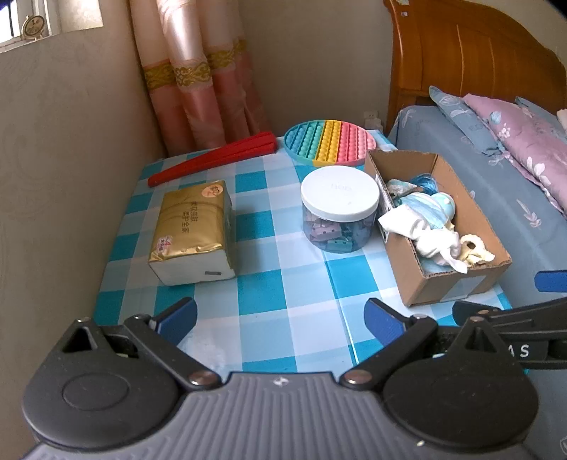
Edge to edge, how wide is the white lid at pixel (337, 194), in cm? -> 9.3 centimetres.
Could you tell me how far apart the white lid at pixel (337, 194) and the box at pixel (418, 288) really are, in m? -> 0.140 metres.
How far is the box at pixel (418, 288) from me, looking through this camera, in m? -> 0.228 metres.
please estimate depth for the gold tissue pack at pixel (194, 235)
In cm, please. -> 28.6 centimetres.
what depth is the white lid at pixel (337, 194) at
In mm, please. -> 301 millimetres.
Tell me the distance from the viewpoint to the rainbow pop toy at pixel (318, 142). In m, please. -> 0.504 metres.
